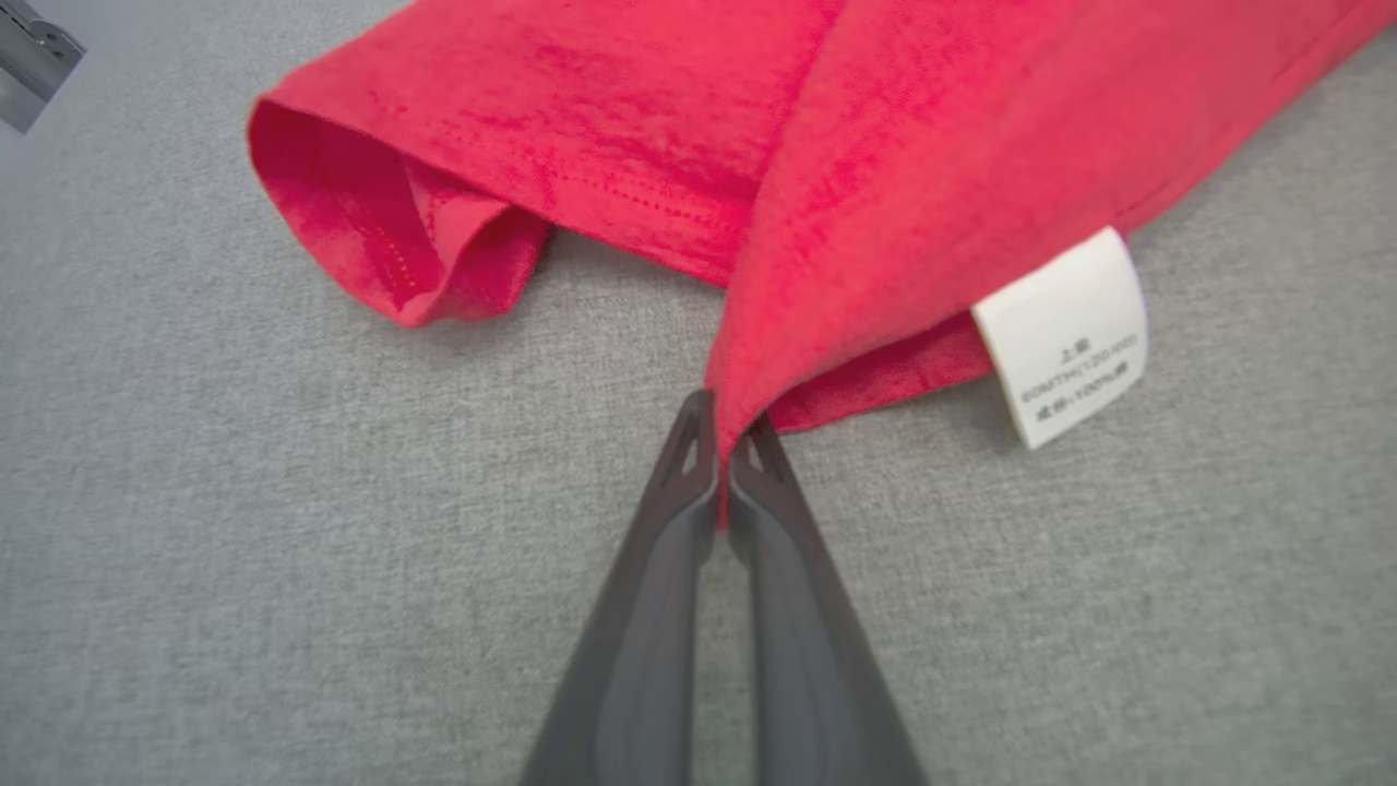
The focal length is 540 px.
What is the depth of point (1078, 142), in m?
0.09
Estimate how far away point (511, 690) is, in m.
0.10
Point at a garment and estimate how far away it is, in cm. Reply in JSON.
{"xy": [828, 165], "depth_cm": 9.5}
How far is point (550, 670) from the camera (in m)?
0.10
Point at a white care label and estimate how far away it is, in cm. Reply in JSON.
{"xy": [1063, 338], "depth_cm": 9.0}
